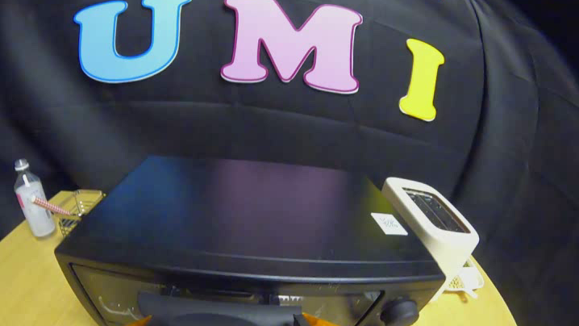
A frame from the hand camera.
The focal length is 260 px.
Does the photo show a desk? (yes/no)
yes
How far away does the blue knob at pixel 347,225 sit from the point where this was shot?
No blue knob in view, so I can't say.
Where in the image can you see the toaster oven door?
121,293
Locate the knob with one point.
398,313
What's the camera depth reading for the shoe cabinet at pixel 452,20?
I'd need a view that shows the shoe cabinet, and this one doesn't.
